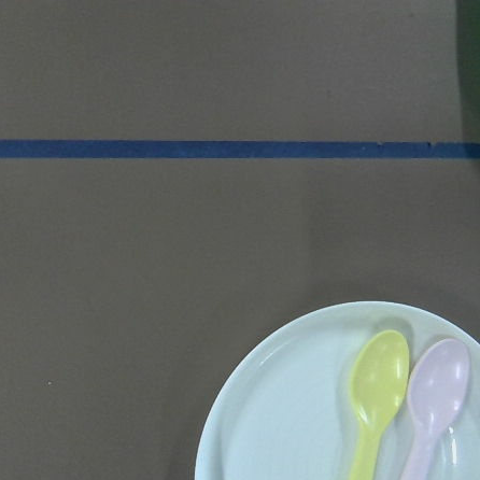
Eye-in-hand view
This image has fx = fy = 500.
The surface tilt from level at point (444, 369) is 2 deg.
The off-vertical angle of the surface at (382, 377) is 81 deg.
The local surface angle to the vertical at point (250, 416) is 82 deg.
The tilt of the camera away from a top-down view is 9 deg.
